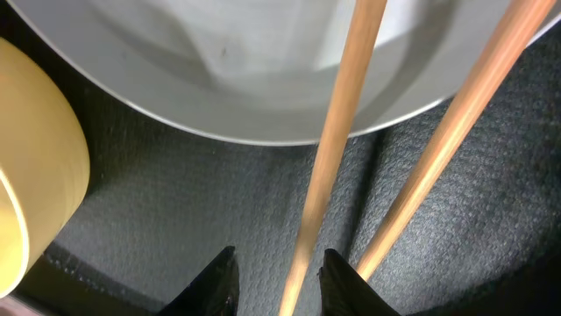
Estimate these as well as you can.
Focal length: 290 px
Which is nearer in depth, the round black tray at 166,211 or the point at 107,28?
the point at 107,28

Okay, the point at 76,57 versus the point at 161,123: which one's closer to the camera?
the point at 76,57

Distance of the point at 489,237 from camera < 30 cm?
yes

